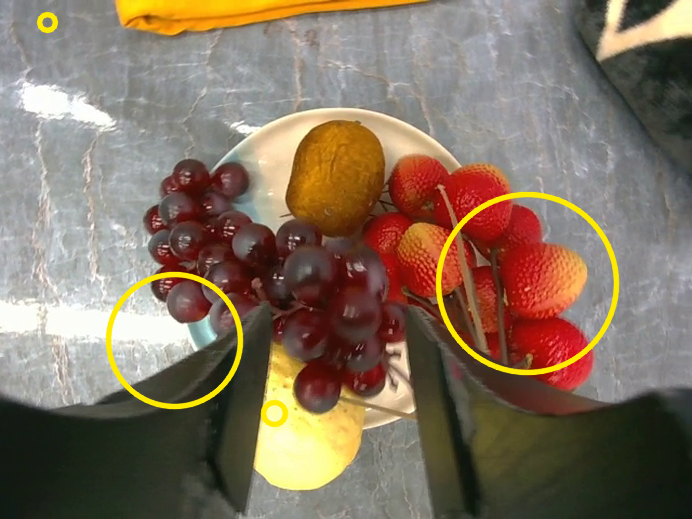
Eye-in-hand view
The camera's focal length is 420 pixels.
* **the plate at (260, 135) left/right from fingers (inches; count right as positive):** -2
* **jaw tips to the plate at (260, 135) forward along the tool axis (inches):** 6
